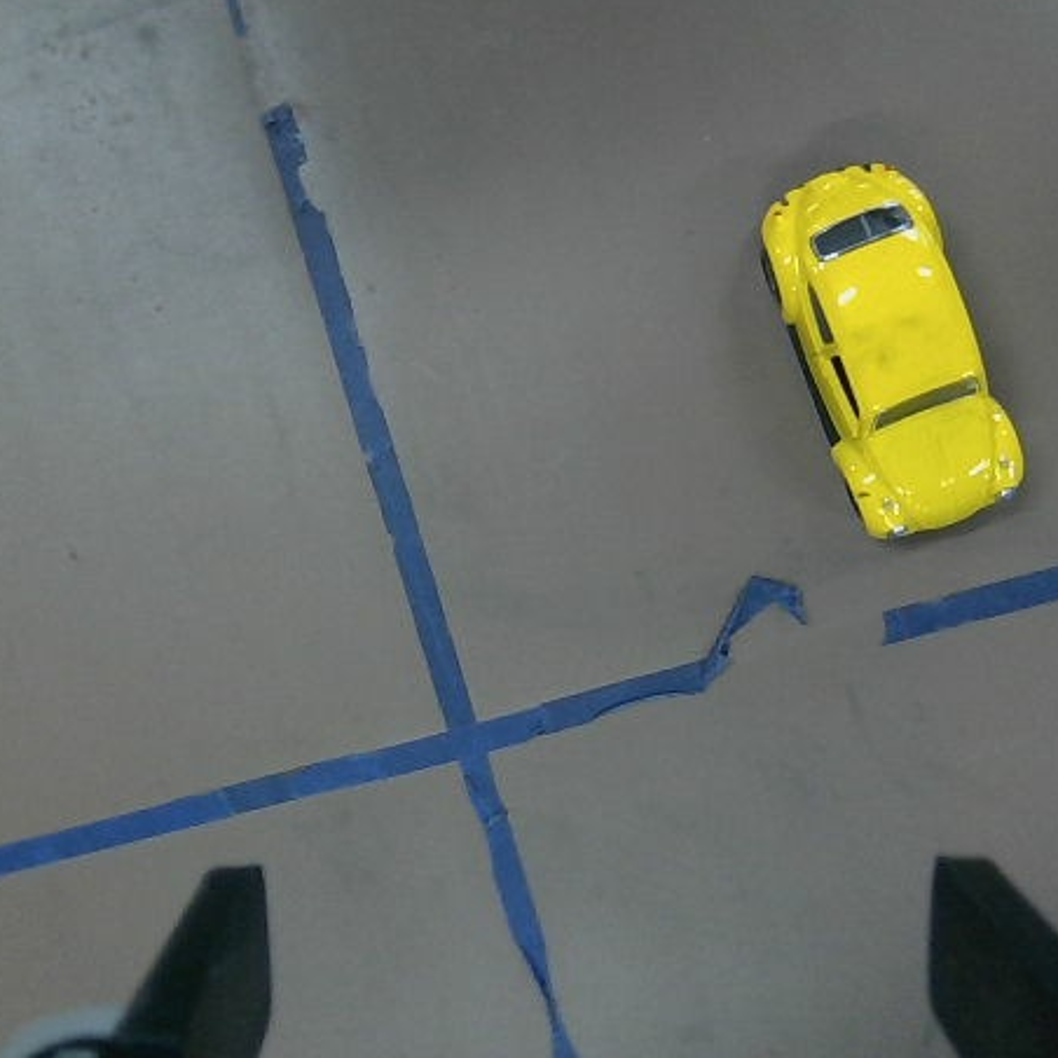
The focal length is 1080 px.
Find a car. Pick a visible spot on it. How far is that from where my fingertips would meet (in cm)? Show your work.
Where the fingertips would meet: at (595, 895), depth ≈ 16.0 cm
Car: at (925, 450), depth ≈ 30.2 cm
Ahead = object depth - fingertip depth = 30.2 - 16.0 = 14.2 cm
Right of the fingertips ≈ 10.2 cm
Down from the fingertips ≈ -7.1 cm
Distance = √(ahead² + right² + down²) = √(14.2² + 10.2² + (-7.1)²) = 18.9 cm
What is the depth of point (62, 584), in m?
0.36
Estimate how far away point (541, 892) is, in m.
0.35
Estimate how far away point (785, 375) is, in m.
0.33
